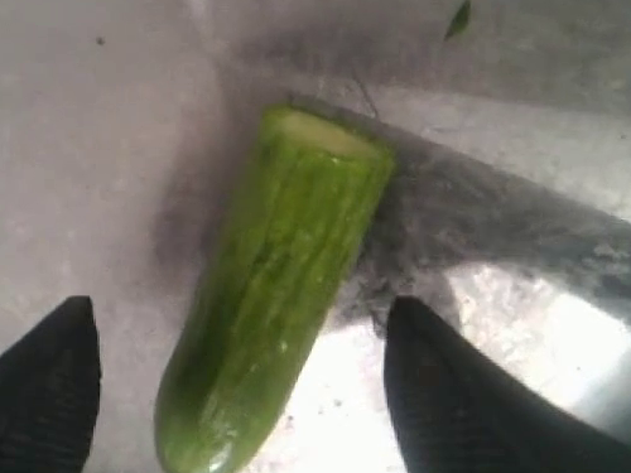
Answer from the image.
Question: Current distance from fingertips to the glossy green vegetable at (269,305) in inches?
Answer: 0.6

